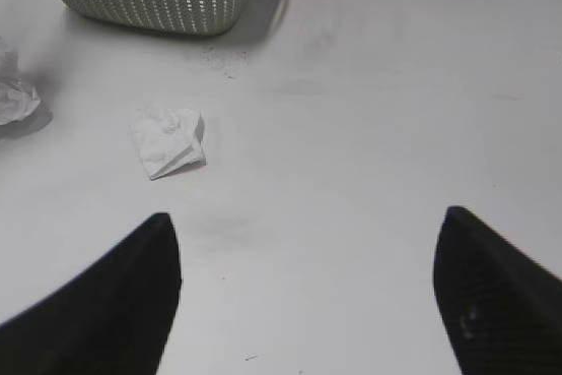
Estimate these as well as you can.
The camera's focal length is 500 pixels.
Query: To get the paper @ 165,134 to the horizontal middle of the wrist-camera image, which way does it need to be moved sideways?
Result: right
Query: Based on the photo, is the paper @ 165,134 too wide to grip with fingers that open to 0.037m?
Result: yes
